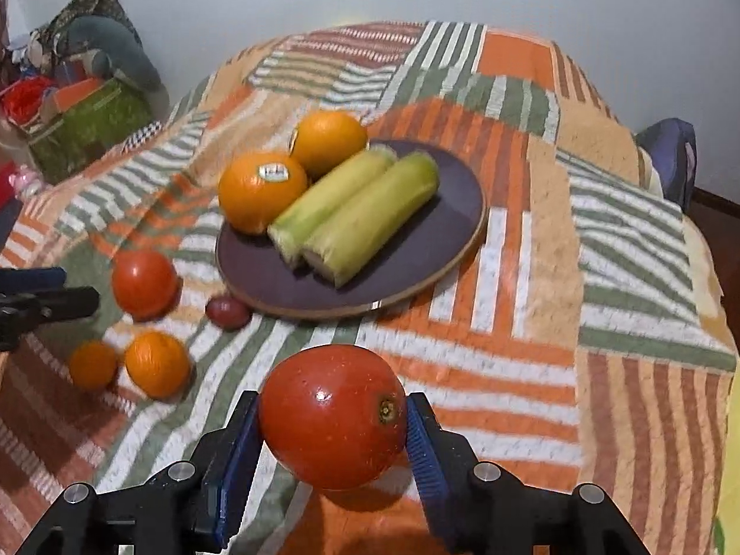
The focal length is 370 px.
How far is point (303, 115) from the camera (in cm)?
40.5
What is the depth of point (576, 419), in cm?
14.2
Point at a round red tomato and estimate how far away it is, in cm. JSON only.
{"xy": [333, 416], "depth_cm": 9.5}
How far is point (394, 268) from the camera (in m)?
0.21
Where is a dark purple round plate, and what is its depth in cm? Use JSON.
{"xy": [436, 265], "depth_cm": 19.2}
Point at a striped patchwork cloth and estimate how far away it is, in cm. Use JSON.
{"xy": [519, 253], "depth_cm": 19.3}
